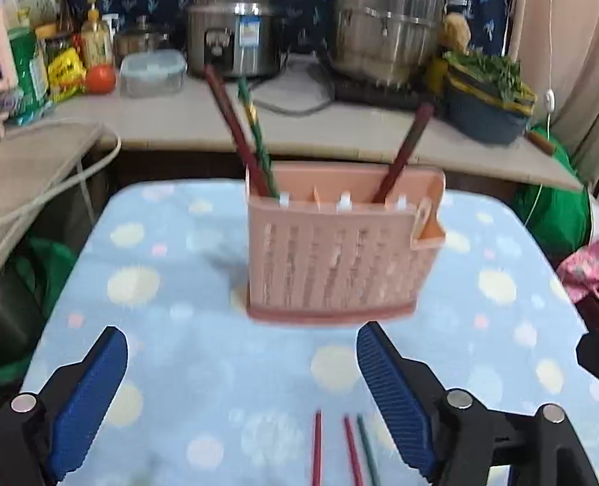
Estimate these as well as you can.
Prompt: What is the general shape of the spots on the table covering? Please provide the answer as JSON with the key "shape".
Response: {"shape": "round"}

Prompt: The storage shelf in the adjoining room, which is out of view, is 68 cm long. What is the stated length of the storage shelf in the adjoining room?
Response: 68 cm

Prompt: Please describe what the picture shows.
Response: A robotic gripper is positioned over a table with a patterned covering, on which a pink holder and several slender sticks are placed, with a kitchen counter holding pots and other items behind it.

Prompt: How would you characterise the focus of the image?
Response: The image is somewhat soft and slightly blurry.

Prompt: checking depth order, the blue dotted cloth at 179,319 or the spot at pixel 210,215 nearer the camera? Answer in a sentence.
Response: In this photo, of the blue dotted cloth at 179,319 and the spot at pixel 210,215, the one closer to the camera is the blue dotted cloth at 179,319.

